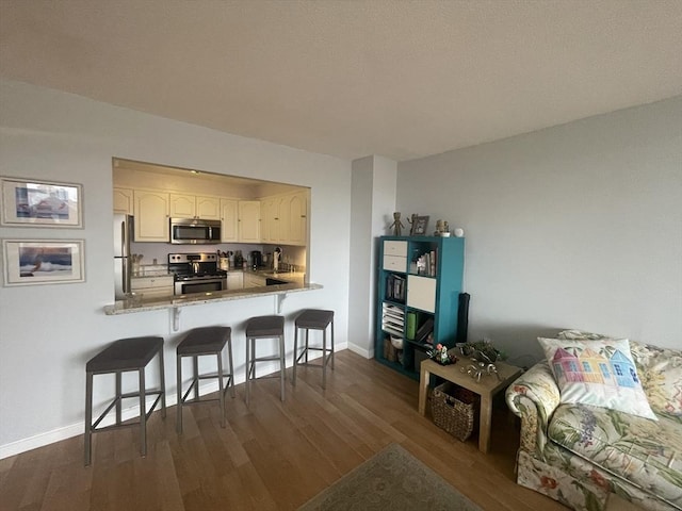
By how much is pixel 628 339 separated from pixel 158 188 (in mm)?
5541

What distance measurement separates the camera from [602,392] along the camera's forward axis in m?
1.70

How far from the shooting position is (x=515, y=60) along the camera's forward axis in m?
1.44

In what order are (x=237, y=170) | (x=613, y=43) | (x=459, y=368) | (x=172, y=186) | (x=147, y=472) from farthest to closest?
(x=172, y=186) → (x=237, y=170) → (x=459, y=368) → (x=147, y=472) → (x=613, y=43)

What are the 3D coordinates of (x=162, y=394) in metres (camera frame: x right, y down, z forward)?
(-1.47, 1.14, 2.23)

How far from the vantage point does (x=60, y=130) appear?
6.24 ft

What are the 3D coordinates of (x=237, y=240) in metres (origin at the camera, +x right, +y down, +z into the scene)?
(-1.80, -0.27, 4.70)

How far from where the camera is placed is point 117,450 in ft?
6.28

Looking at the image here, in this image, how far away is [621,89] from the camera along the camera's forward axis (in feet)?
5.63

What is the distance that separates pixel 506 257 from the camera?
2.60m

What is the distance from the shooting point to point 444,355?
234 centimetres

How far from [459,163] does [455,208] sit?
47 cm

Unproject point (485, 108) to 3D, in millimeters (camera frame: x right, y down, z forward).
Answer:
(1055, -1078, 1985)

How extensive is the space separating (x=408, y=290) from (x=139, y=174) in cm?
418

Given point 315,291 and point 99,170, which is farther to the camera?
point 315,291

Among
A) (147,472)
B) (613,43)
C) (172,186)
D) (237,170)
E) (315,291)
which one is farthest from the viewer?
(172,186)

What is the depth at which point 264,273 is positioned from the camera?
4.39m

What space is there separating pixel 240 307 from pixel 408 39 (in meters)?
2.54

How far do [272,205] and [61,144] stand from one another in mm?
2661

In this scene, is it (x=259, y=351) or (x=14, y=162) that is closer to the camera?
(x=14, y=162)

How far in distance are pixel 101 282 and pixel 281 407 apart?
1.77m

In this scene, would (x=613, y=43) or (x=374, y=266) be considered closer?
(x=613, y=43)

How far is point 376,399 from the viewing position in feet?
8.46
